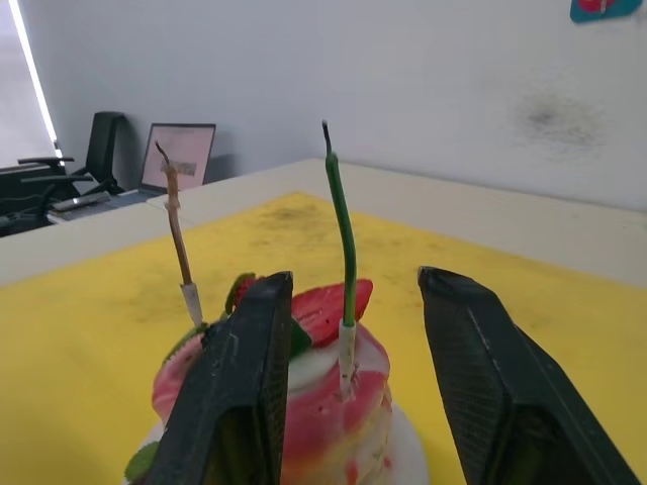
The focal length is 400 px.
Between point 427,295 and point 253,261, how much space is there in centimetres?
29.9

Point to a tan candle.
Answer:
(178, 237)

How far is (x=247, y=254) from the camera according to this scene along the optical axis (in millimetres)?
395

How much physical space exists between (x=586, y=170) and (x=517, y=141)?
10.4cm

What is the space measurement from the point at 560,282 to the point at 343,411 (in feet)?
0.928

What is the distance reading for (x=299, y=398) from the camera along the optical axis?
0.119 metres

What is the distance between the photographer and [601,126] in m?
0.519

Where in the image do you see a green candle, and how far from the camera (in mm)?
(348,249), 116 mm

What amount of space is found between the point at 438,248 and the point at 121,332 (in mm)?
289

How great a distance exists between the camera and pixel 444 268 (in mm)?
354

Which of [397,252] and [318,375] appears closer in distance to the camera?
[318,375]

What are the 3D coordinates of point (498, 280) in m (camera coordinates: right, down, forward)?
(0.148, 0.036, 0.332)

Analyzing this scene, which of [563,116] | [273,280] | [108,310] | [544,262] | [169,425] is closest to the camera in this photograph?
[169,425]

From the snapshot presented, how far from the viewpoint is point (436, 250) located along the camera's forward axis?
389mm

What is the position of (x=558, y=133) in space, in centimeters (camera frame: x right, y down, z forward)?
(33.4, -14.8, 55.5)

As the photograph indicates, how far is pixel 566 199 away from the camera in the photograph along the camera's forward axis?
1.866 feet

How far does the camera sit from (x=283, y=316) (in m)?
0.082

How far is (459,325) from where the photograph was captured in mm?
74

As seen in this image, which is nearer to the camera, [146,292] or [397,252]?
[146,292]
